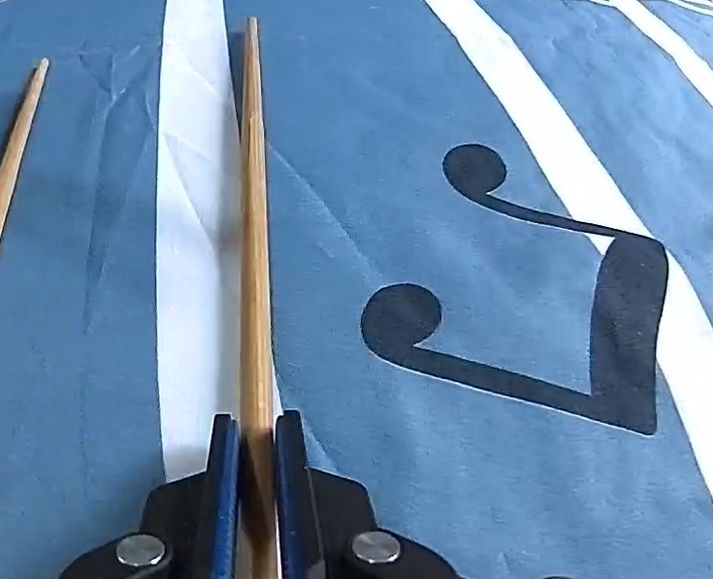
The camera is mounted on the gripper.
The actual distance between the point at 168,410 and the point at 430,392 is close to 6.3 centimeters.
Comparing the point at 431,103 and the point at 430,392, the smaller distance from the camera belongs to the point at 430,392.
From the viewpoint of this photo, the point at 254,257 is 16.3 centimeters away.
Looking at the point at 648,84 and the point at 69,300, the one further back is the point at 648,84.
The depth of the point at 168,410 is 13.4 centimeters.
